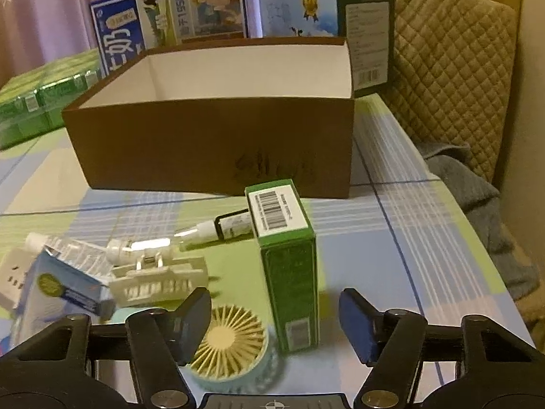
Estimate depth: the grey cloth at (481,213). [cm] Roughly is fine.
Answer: Roughly 68 cm
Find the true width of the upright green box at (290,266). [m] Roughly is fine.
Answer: Roughly 0.03 m
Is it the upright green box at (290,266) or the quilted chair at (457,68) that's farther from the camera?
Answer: The quilted chair
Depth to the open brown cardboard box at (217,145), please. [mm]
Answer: Roughly 374 mm
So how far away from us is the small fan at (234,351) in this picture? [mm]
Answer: Roughly 224 mm
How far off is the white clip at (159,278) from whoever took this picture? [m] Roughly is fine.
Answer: Roughly 0.28 m
